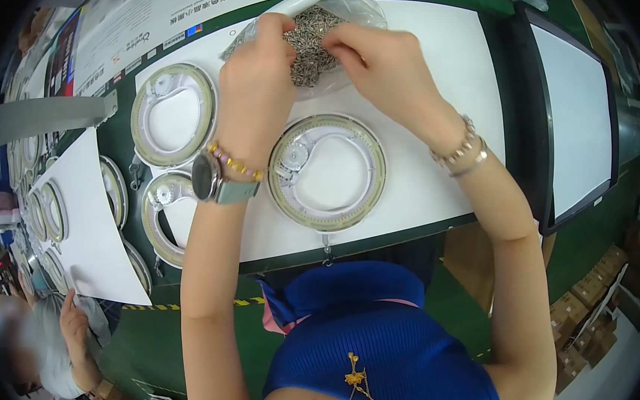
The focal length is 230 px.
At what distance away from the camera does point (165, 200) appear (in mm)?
244

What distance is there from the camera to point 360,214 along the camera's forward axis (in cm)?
25.8

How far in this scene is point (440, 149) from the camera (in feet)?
0.573

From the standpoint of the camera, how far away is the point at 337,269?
1.244 ft

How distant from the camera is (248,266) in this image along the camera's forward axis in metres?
0.300

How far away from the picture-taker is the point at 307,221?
0.847ft

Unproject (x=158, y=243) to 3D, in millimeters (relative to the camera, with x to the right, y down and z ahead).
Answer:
(-228, 57, 263)

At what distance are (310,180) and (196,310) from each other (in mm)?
193

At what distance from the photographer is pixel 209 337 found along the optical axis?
190 mm

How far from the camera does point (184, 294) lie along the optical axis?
19.7cm

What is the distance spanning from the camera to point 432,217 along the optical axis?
0.933 feet

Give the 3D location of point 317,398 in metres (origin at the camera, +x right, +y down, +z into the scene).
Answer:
(-0.003, 0.170, 0.145)

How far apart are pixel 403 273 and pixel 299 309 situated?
0.196 metres

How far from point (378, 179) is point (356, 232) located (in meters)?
0.077

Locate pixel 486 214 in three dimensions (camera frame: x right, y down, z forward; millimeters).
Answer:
(182, 13, 205)
